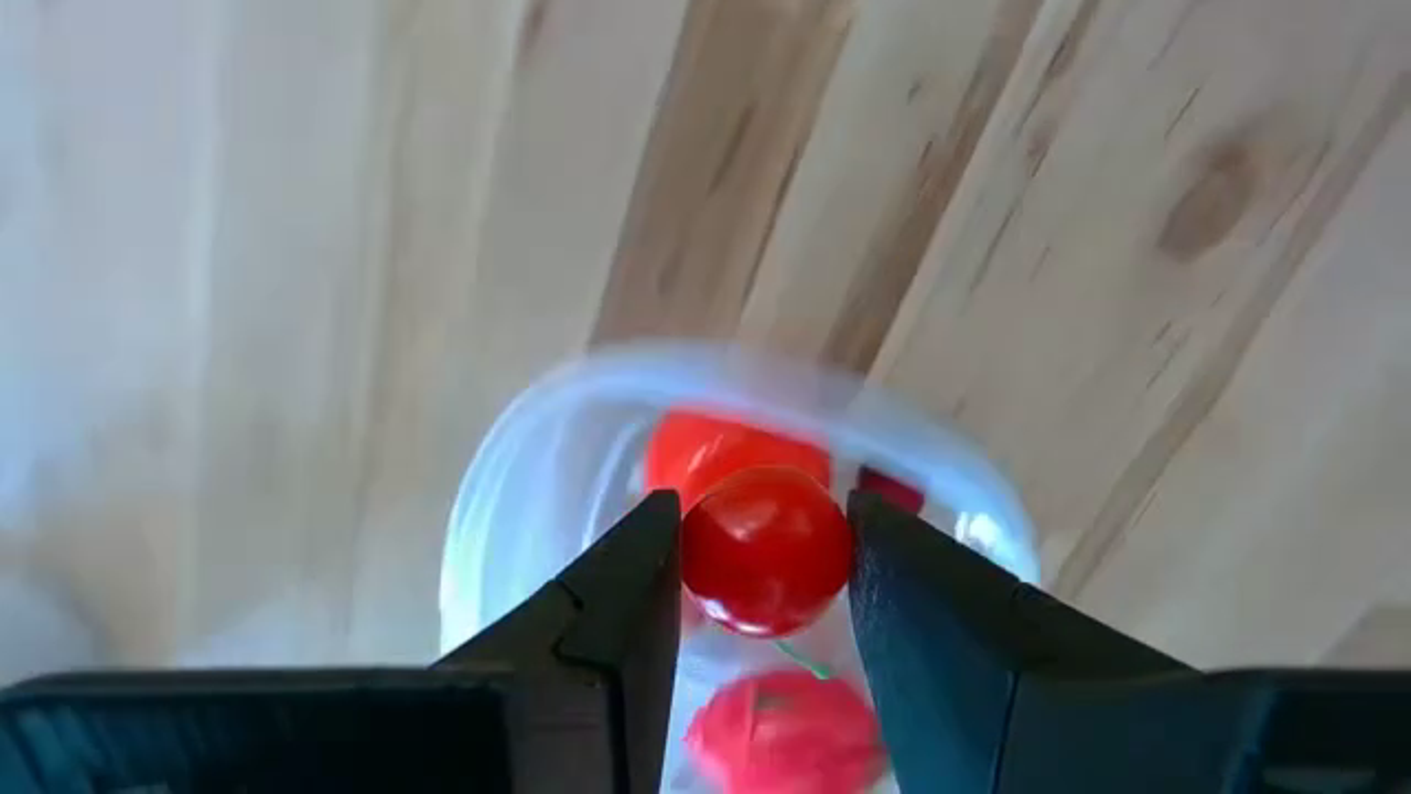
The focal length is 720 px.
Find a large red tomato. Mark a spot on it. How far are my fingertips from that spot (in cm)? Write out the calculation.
Where the fingertips would meet: pixel (777, 528), depth: about 11.0 cm
Large red tomato: pixel (766, 537), depth: about 9.8 cm
Forward = object depth - fingertip depth = 9.8 - 11.0 = -1.2 cm
Right of the fingertips: about -0.3 cm
Down from the fingertips: about -0.1 cm
Total distance = sqrt(forward^2 + right^2 + down^2) = sqrt((-1.2)^2 + (-0.3)^2 + (-0.1)^2) = 1.2 cm
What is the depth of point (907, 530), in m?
0.090
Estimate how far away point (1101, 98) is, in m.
0.184
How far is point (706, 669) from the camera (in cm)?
28.2
